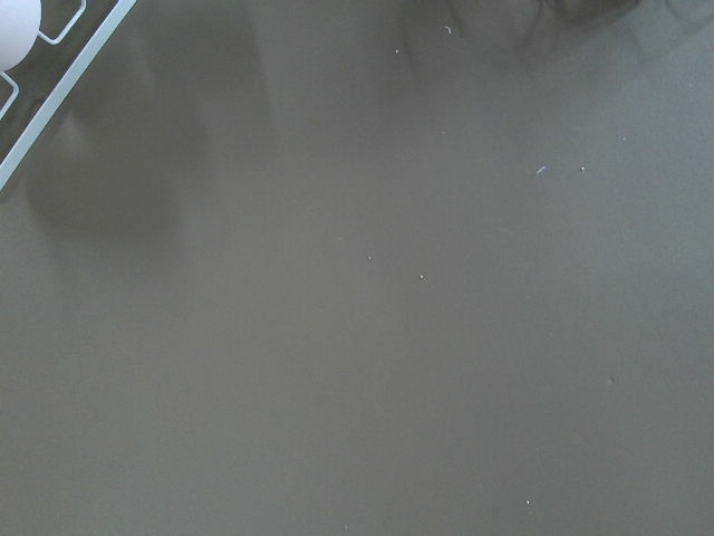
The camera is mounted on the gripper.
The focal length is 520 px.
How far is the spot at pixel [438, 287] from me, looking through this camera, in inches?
15.5 inches from the camera.
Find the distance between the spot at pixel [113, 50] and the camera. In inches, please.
It's 16.3 inches away.
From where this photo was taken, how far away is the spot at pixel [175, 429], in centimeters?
Approximately 38.0 centimeters.
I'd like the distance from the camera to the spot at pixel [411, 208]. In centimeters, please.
I'd say 40.1 centimeters.
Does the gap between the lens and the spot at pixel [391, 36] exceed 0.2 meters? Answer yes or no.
yes
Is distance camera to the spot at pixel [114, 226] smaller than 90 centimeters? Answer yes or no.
yes
